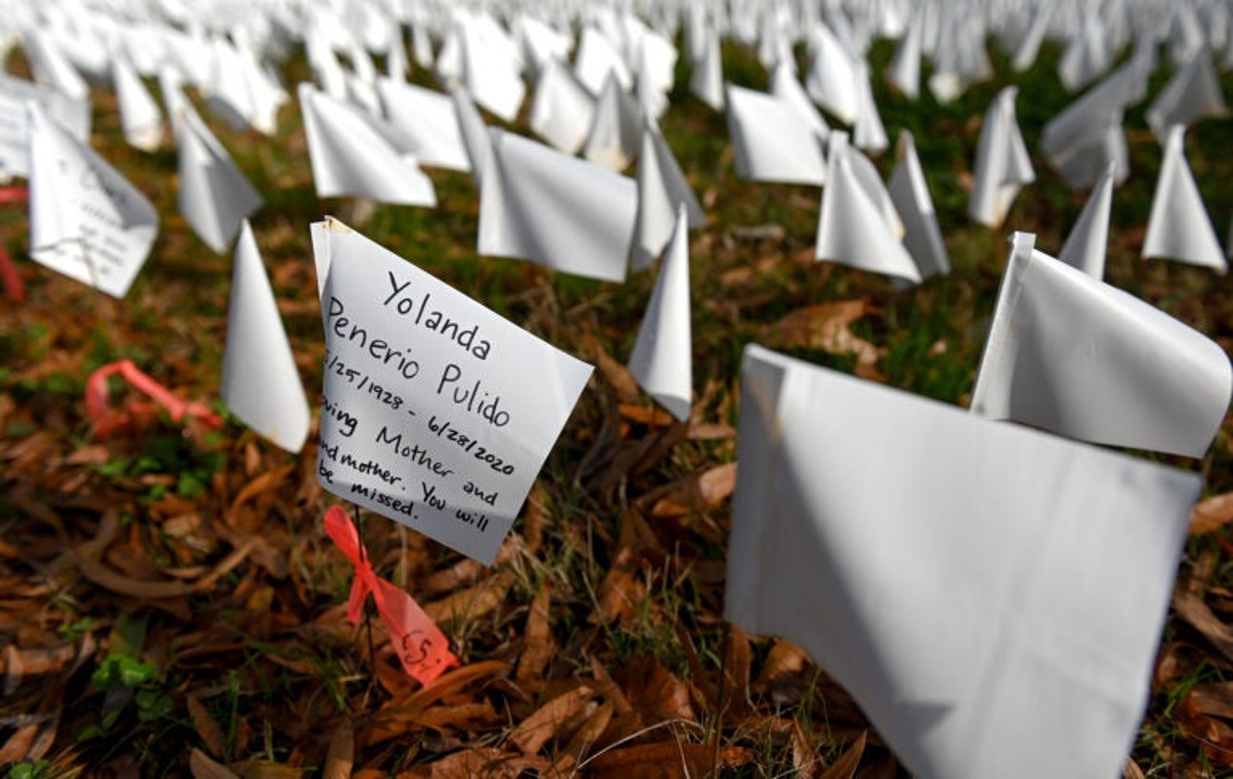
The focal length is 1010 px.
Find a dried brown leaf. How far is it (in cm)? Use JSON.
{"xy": [827, 331], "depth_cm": 74.5}
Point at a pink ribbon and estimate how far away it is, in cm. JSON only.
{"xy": [390, 607], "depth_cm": 46.5}
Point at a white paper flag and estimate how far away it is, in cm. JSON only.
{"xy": [431, 397], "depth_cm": 39.2}
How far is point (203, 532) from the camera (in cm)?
60.8
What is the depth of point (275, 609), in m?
0.554
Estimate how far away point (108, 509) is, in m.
0.633
